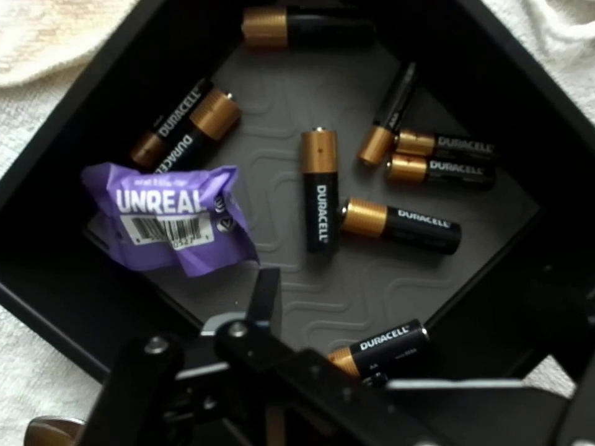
At which pixel can you see a battery, and how far away, in m?
(193, 136), 0.17 meters
How far away does the point at (432, 400) sit from the point where this was shot, in m? A rough figure will do.
0.09
What's the as-the-crow-flies distance from the point at (122, 43) to the point at (203, 311), in m? A rough figure will do.
0.11
Locate a purple wrapper and estimate the distance from the camera (m).
(175, 217), 0.16 meters
